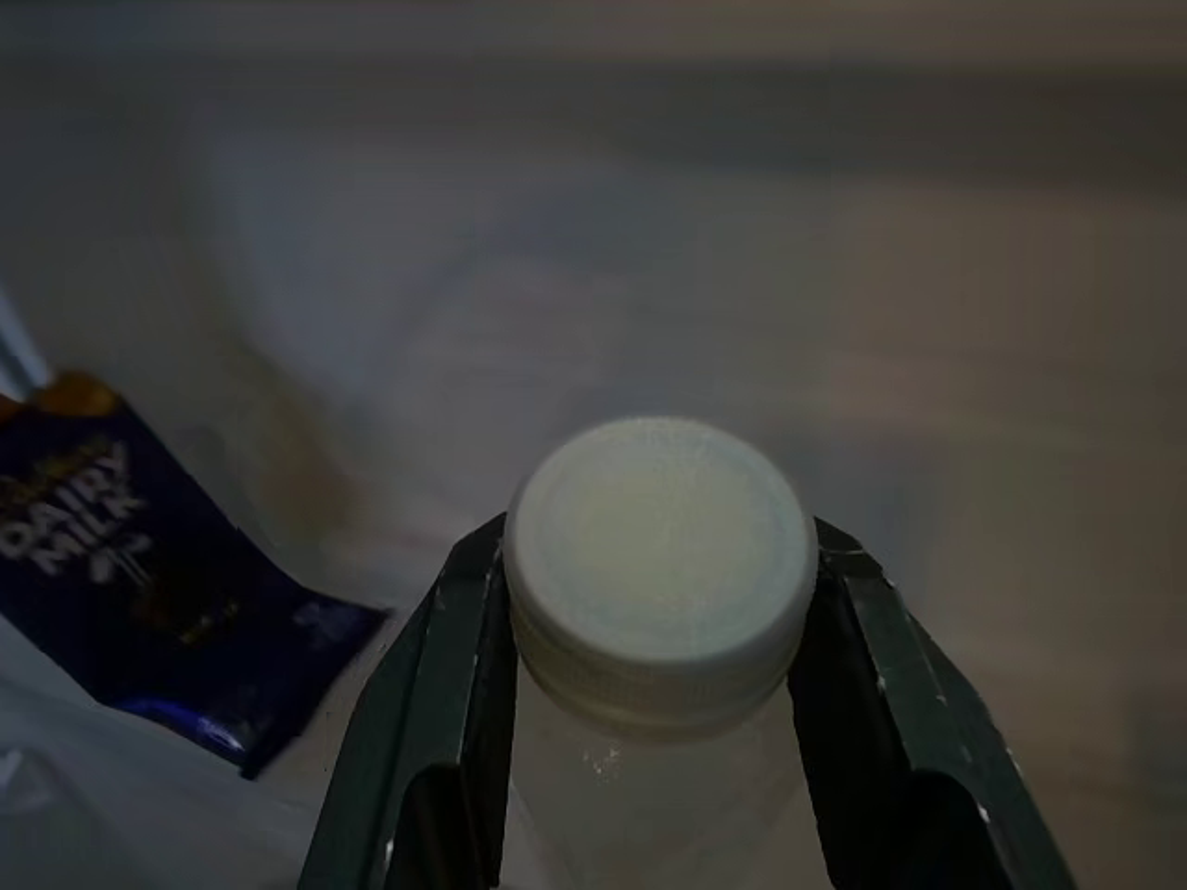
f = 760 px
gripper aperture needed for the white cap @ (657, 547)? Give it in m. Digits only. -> 0.032
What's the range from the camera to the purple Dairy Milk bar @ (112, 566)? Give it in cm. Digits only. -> 16.1
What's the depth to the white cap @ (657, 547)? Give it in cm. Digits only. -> 8.2
